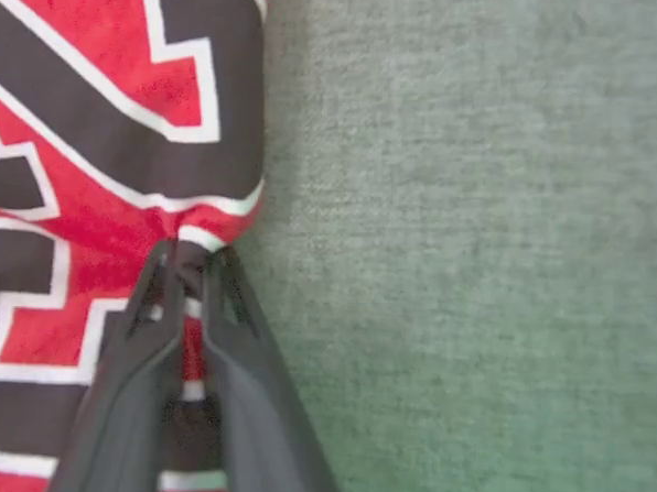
Q: Checking: how far is the spot at pixel (632, 228) from my camera right now? (in inches) A rough figure will do. Don't use digits.
A: four inches
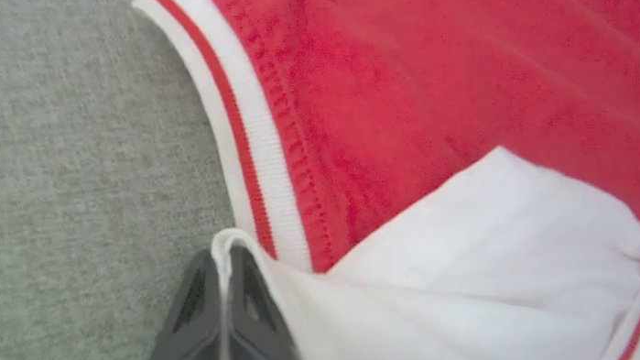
Q: Checking: how far is the spot at pixel (70, 220) from my camera right now? (in inches) A rough figure will do. Don't use digits.
A: three inches
